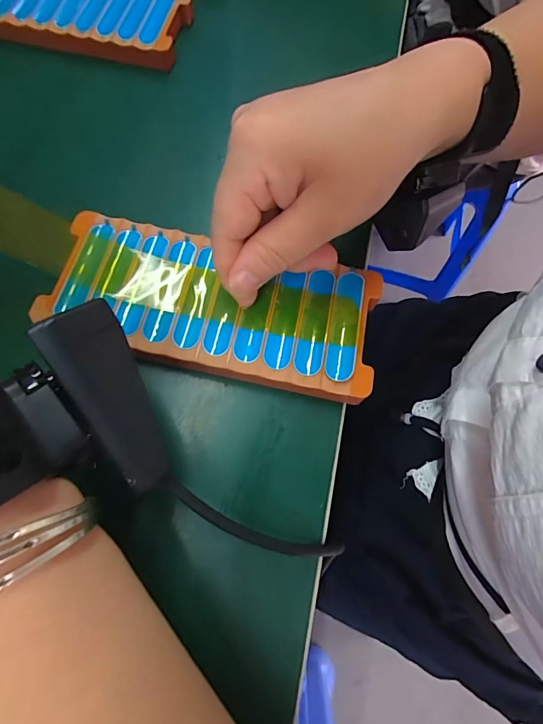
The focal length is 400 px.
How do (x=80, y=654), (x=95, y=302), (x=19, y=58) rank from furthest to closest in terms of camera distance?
(x=19, y=58) > (x=95, y=302) > (x=80, y=654)

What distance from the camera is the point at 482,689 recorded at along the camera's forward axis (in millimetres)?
312

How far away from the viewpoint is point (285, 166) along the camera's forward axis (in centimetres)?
15.2

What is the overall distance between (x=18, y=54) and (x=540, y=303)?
1.263ft

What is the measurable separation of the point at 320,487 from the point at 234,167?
0.492 ft

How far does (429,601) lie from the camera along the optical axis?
308 mm

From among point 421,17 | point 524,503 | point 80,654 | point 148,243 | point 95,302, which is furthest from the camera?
point 421,17

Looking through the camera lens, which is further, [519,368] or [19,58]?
[19,58]

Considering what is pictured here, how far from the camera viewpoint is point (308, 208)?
0.531ft

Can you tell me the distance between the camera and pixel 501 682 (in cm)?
30.8

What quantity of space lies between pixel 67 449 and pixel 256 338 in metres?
0.10

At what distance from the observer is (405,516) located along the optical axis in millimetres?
324

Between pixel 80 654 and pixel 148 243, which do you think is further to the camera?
pixel 148 243

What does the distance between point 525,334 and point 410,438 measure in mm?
175

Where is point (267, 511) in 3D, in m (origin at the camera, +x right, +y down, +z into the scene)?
(-0.002, 0.069, 0.189)

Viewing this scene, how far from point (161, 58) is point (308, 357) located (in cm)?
24.7

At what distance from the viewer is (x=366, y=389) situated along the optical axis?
7.79 inches

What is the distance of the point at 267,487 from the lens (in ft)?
0.64

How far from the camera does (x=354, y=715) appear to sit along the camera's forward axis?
76.5 cm

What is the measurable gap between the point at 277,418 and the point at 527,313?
135 mm

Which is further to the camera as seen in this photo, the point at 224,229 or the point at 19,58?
the point at 19,58

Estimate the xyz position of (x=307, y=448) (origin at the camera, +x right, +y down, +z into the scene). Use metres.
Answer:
(0.018, 0.042, 0.202)

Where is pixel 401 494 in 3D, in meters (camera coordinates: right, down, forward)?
(0.106, 0.106, 0.332)
